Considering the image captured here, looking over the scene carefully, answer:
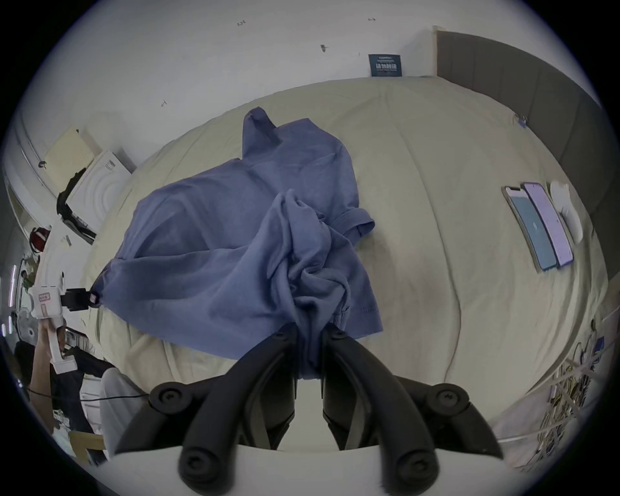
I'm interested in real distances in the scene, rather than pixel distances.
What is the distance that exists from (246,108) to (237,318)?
2.771ft

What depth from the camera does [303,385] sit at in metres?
0.136

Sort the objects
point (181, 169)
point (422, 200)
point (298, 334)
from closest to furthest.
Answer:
1. point (298, 334)
2. point (422, 200)
3. point (181, 169)

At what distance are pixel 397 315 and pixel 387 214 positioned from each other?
11.2 cm

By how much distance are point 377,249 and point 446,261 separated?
77 millimetres

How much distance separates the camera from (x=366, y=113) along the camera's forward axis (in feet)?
1.064

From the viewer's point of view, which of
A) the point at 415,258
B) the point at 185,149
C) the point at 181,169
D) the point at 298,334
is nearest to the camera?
the point at 298,334

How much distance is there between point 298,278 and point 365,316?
0.204ft

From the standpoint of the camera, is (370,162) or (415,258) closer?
(415,258)

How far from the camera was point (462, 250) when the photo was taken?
6.14 inches

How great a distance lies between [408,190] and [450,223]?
68mm

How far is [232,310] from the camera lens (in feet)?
0.458

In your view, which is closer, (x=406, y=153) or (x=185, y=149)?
(x=406, y=153)

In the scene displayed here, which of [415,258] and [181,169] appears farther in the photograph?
[181,169]

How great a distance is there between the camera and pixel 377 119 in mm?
302

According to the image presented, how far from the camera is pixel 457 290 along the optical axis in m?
0.140

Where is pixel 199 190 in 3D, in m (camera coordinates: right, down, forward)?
(-0.168, -0.088, 0.236)

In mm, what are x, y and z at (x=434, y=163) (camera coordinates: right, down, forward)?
(188, -128, 217)

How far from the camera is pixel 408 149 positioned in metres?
0.241

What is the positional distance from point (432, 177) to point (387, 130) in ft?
0.457

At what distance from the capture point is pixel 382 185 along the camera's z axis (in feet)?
0.717

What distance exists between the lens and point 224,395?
0.045 m

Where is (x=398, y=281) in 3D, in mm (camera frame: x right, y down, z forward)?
(85, 31, 162)
